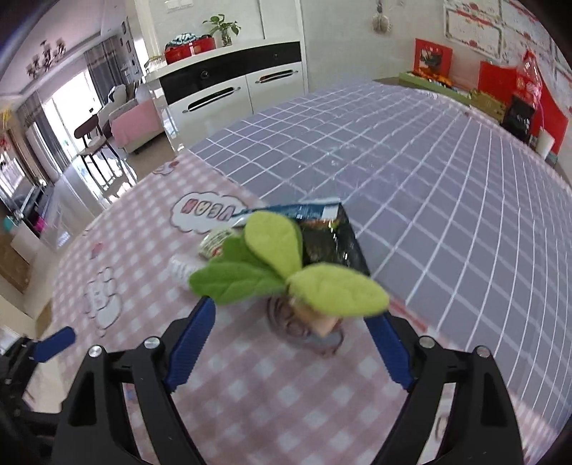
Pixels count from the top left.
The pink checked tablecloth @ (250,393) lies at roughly 4.5 in from the camera.
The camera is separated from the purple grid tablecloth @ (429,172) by 8.8 in.
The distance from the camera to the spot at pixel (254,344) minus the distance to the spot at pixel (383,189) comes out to -3.0 in.
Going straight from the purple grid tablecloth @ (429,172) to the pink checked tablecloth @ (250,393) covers 11.5 in.
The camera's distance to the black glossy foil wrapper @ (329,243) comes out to 5.7 in.
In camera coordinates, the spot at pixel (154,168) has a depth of 68.0 in.
